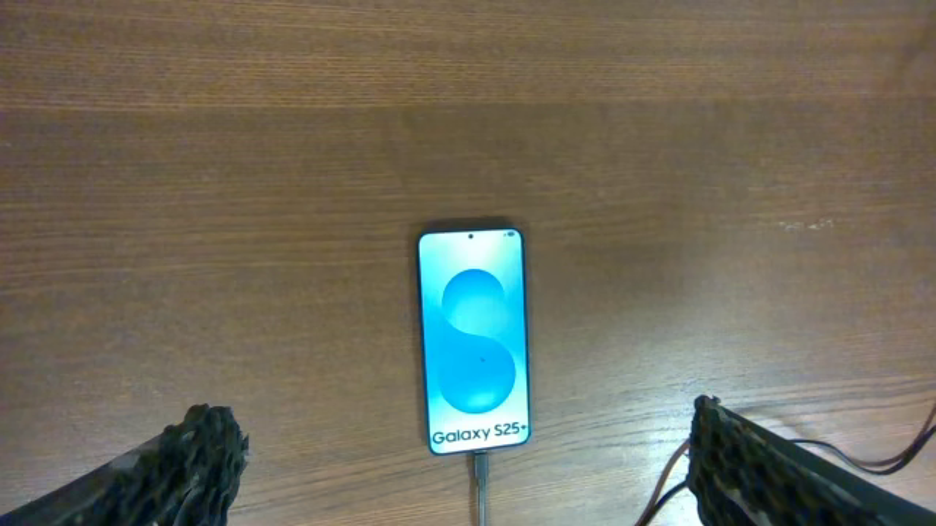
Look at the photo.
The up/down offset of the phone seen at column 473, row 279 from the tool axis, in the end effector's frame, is 82 millimeters down.
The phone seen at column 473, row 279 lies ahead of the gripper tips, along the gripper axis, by 219 millimeters.
